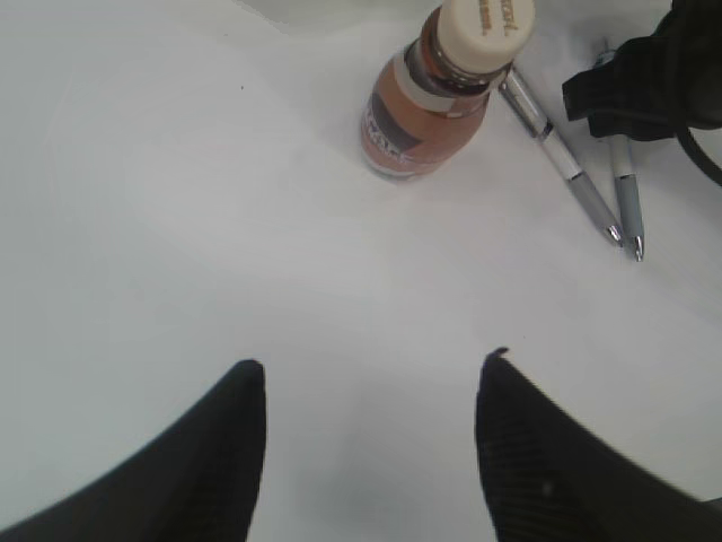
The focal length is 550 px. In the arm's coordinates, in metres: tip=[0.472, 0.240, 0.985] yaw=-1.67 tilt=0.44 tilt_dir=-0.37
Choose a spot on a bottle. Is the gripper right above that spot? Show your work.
Bottle: at (424, 112)
Spot straight below the gripper: (321, 324)
Offset right in the picture ≈ 0.039 m
Offset up in the picture ≈ 0.102 m
Picture right, in the arm's axes = (cos(yaw), sin(yaw)) = (cos(-1.67), sin(-1.67)) = (-0.099, -0.995)
Picture up, in the arm's axes = (-sin(yaw), cos(yaw)) = (0.995, -0.099)
Move = offset right · picture right + offset up · picture up = 0.039 · (-0.099, -0.995) + 0.102 · (0.995, -0.099) = (0.098, -0.049) m
New position = tip + move = (0.472, 0.240) + (0.098, -0.049) = (0.570, 0.191) m
Length of the move = √(0.098² + (-0.049)²) = 0.110 m
Lined up (within 0.02 m)? 0.110 ≥ 0.02, so no
